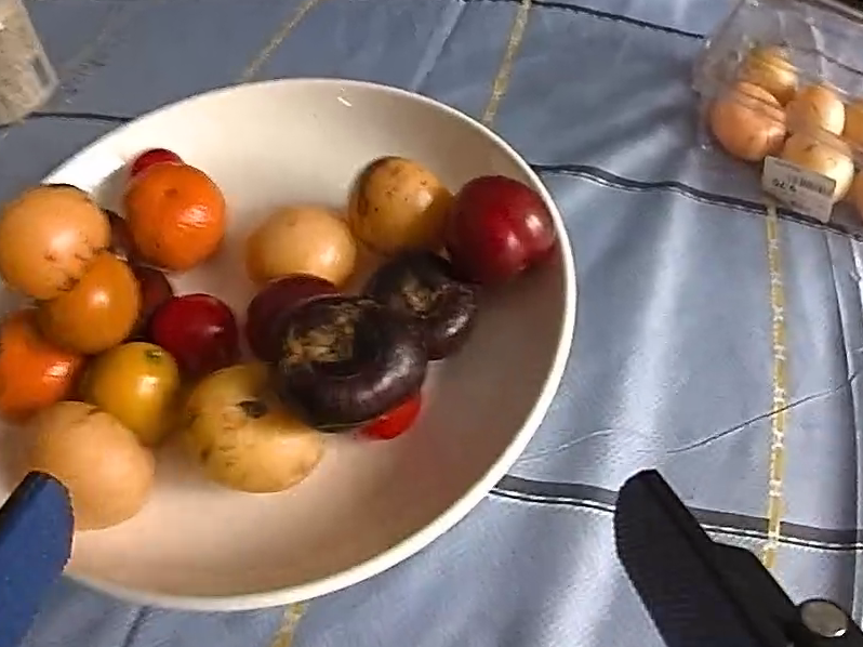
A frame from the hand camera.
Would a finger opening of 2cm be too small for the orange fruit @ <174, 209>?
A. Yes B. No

A.

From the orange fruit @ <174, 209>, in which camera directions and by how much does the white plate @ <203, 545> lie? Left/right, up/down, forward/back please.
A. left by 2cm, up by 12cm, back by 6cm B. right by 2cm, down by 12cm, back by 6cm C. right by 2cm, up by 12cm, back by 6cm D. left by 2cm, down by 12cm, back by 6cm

B.

